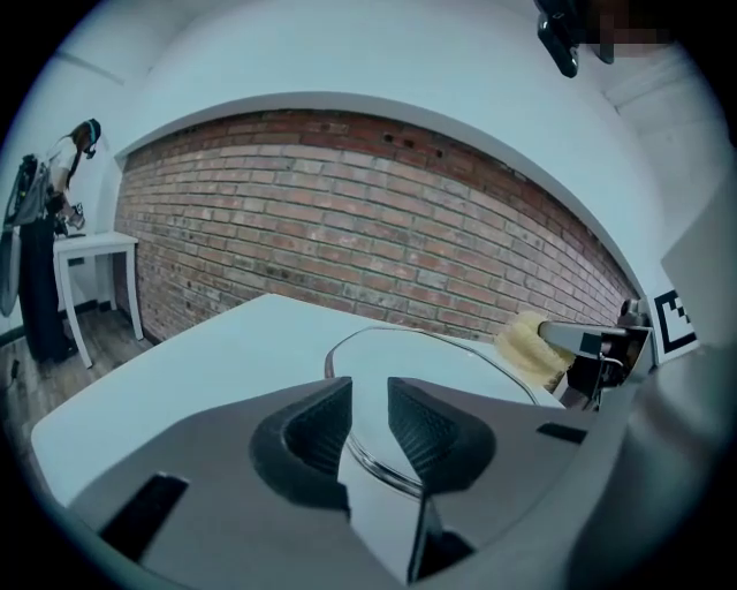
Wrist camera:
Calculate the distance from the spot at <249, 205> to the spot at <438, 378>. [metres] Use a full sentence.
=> From the spot at <249, 205> to the spot at <438, 378> it is 0.826 m.
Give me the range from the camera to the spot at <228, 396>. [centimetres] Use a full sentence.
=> From the lens, the spot at <228, 396> is about 15.6 cm away.
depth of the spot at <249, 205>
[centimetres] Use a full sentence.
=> The camera sees the spot at <249, 205> at a depth of 55.5 cm.
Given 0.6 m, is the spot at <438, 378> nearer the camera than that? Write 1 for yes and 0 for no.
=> 1
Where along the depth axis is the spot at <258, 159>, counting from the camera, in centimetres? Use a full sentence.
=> Seen from the camera, the spot at <258, 159> lies at a depth of 51.5 cm.
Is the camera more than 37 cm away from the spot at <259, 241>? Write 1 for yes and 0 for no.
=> 1
